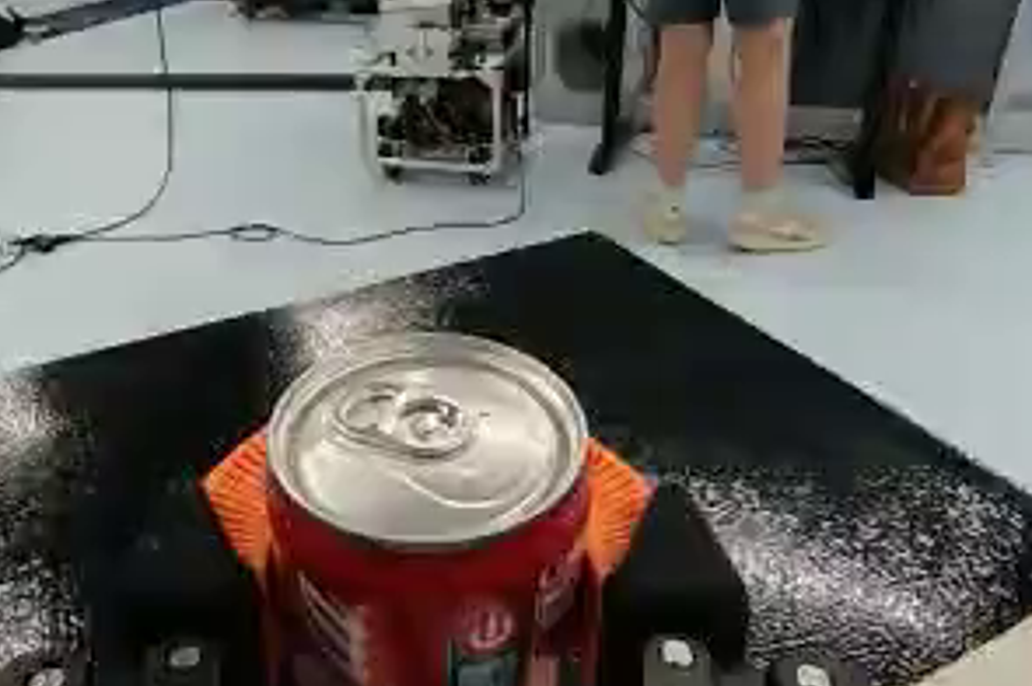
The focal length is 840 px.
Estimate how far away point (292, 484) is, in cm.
13.3
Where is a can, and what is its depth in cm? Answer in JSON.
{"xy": [425, 453], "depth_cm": 13.8}
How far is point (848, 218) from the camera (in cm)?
265.7
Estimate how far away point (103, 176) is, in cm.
311.5
